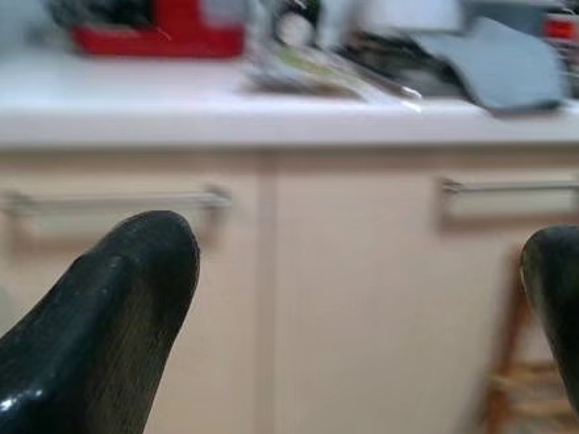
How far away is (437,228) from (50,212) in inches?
15.13

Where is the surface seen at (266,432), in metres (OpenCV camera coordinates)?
(-0.026, 0.252, 0.643)

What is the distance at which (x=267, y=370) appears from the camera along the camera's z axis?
60.9cm

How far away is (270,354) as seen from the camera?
1.974ft

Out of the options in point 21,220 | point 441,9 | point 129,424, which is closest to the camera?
point 129,424

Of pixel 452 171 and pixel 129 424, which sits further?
pixel 452 171

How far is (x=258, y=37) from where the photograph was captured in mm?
882

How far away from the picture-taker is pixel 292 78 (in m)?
0.546

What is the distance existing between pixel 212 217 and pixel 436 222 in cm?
23.5

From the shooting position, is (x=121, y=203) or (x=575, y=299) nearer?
(x=575, y=299)

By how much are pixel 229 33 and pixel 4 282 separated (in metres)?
0.460

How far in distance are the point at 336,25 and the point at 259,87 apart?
0.425 metres

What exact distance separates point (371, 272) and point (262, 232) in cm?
13.0

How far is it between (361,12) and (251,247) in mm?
473

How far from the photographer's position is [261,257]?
55.5 centimetres

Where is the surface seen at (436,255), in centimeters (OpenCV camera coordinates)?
(16.1, 4.3, 58.4)

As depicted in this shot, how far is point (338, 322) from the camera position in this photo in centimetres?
59.9

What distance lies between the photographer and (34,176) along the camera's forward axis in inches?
19.30

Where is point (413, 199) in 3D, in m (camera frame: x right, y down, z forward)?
(0.130, -0.018, 0.554)

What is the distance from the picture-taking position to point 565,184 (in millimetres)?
573

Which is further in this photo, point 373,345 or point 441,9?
point 441,9

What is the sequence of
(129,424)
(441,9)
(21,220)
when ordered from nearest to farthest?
(129,424) < (21,220) < (441,9)

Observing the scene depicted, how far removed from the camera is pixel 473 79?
0.547m
